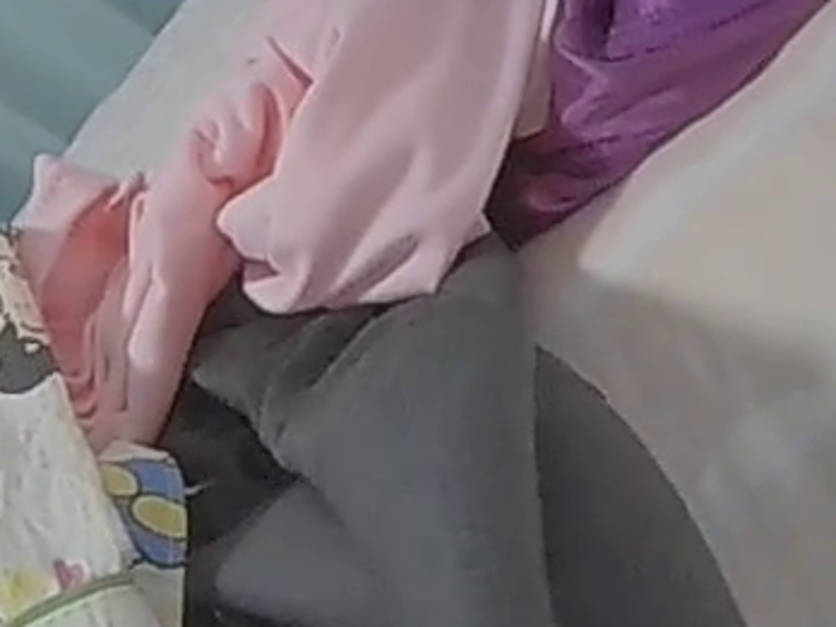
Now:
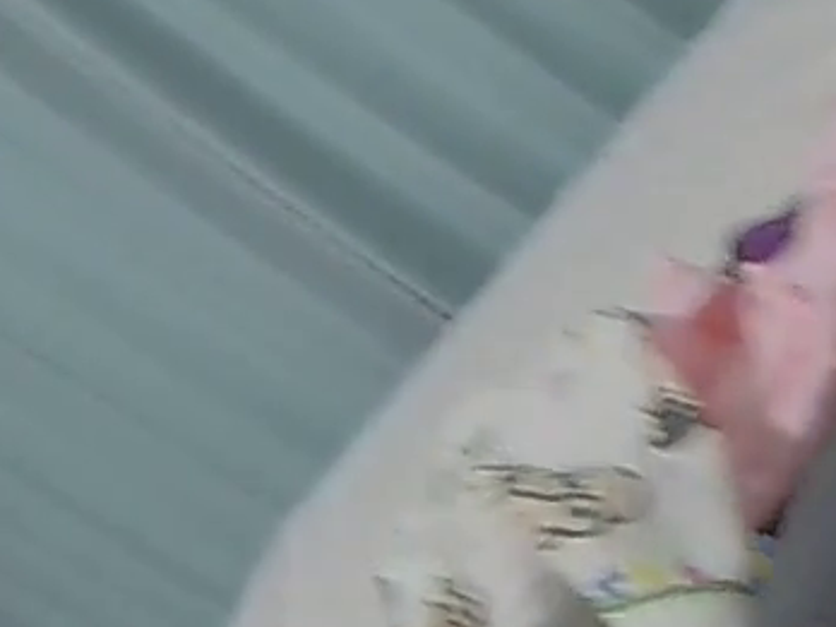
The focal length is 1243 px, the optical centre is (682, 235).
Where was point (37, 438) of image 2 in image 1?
out of view
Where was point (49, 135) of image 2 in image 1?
out of view
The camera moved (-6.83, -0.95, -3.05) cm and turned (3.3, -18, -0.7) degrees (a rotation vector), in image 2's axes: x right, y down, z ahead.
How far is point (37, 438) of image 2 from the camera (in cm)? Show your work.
Match in image 1: out of view, so can't triangulate
Depth by eye ≈ 223.6 cm
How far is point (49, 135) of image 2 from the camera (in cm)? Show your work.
Match in image 1: out of view, so can't triangulate
Depth by eye ≈ 188.5 cm
